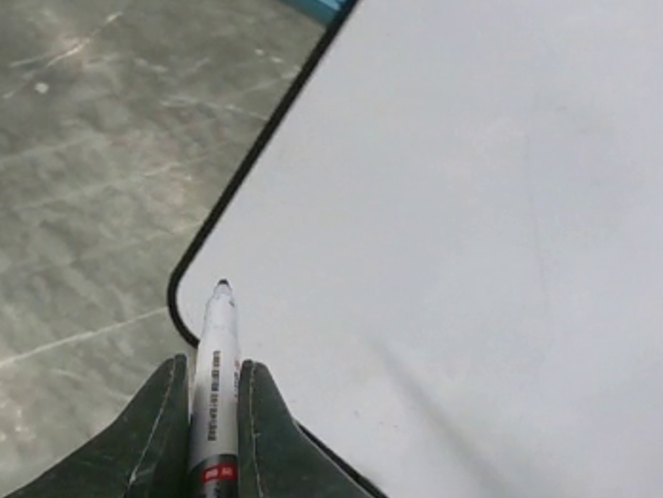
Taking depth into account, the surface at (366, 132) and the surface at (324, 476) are 230 mm apart.
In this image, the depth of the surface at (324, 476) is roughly 88 mm.
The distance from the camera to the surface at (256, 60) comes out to 415 mm.
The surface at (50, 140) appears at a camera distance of 394 mm.
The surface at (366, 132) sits 306 mm from the camera.
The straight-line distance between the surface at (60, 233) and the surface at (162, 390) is 290 mm.
